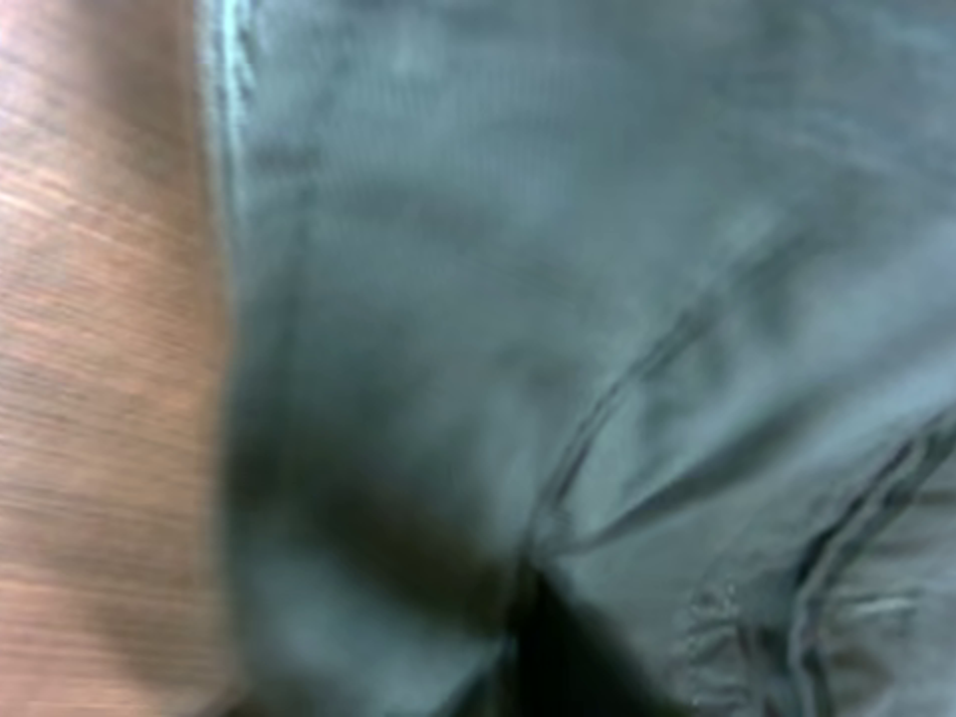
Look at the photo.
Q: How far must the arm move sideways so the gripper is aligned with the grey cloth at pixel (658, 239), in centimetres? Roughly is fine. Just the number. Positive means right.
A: +3
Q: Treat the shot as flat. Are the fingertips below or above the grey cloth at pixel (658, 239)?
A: below
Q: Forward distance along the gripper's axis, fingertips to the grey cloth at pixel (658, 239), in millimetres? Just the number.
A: 11
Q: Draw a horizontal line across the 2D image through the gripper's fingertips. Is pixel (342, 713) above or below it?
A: below
